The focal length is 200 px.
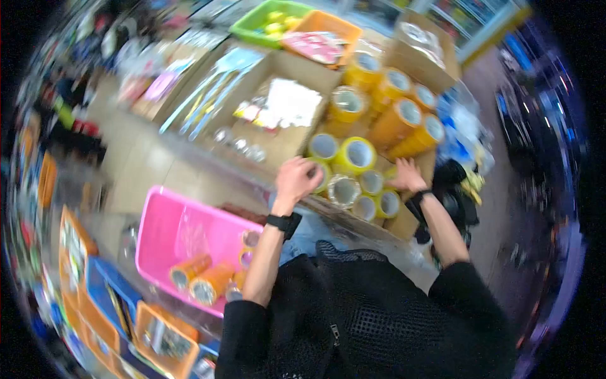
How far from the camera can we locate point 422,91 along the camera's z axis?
0.430m

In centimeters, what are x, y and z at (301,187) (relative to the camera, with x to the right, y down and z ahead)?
(1.4, -0.3, 41.3)

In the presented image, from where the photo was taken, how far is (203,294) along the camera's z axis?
21.49 inches

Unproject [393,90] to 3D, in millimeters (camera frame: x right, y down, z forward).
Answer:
(288, -286, 465)

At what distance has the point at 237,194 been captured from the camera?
1.255 meters

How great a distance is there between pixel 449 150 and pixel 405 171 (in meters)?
0.205

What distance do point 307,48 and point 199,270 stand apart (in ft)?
3.163

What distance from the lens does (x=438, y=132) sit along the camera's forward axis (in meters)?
0.432

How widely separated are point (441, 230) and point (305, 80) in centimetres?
64.7

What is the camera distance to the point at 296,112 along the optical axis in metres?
0.671

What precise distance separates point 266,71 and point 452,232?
0.762 metres

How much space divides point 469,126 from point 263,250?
2.306 ft

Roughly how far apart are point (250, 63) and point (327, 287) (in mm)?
786

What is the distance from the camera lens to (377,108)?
53.7 cm

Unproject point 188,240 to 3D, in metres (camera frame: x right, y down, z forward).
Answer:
(-0.546, 0.265, 0.869)

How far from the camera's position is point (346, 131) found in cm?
64.1

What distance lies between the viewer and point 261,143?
65.4 cm

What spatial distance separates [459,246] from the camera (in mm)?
267
